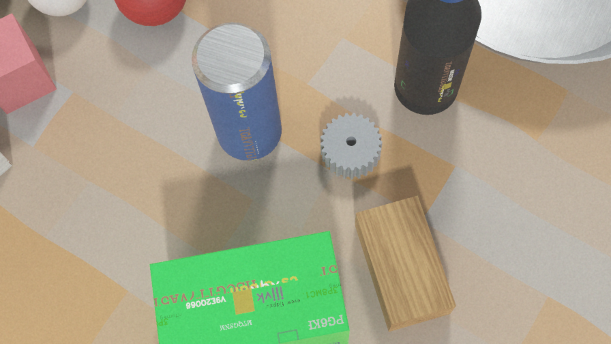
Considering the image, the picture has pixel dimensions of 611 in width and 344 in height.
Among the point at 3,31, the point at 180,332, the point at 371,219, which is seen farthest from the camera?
the point at 3,31

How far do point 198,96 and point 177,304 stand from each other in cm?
20.5

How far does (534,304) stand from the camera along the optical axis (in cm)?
61.7

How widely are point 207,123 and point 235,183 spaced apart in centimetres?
5.7

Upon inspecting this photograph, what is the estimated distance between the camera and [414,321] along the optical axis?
1.973 ft

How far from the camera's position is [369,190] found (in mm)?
652

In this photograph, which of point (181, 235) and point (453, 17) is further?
point (181, 235)

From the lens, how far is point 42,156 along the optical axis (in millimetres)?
671

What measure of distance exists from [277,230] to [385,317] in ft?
0.355

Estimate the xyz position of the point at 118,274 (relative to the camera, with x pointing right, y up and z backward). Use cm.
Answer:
(-14.5, -7.9, -63.5)

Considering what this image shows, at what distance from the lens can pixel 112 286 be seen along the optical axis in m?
0.632

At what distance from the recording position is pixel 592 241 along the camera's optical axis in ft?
2.073

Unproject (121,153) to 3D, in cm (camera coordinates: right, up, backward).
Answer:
(-15.0, 1.5, -67.0)

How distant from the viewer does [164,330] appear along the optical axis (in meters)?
0.542

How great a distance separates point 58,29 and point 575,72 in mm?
440

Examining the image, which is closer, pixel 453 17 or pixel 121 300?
pixel 453 17

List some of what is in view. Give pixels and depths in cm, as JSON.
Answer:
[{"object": "can", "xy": [239, 89], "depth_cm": 54.1}, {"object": "gear", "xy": [350, 146], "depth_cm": 64.2}, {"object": "block", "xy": [404, 263], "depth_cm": 59.8}]

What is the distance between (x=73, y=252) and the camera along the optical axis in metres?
0.642
